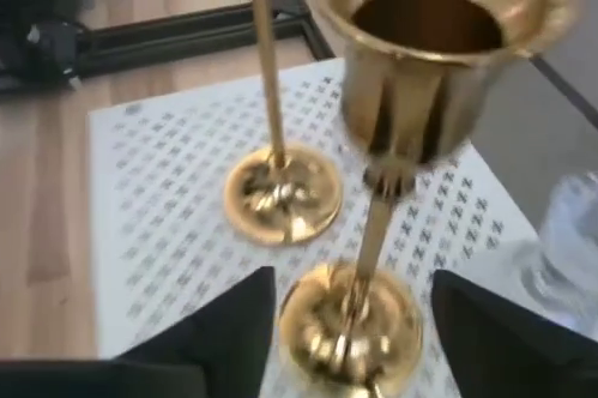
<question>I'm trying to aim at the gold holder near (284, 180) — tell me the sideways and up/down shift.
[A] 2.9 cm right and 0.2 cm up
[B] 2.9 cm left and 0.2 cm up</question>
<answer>B</answer>
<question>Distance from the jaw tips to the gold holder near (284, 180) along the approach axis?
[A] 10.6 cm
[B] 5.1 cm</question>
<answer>A</answer>
